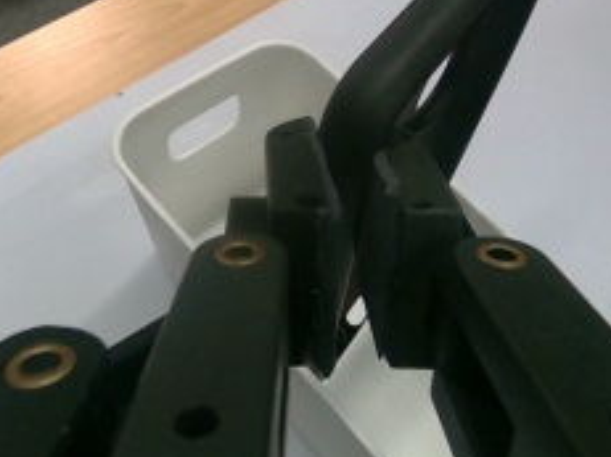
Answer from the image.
depth excess of the spot at (x=593, y=241) over the spot at (x=361, y=77)	0.22m
farther object (the spot at (x=461, y=389) | the spot at (x=554, y=143))	the spot at (x=554, y=143)
lens-to-spot at (x=297, y=109) distance	0.27m
z offset the spot at (x=1, y=170) from the spot at (x=326, y=199)	0.23m
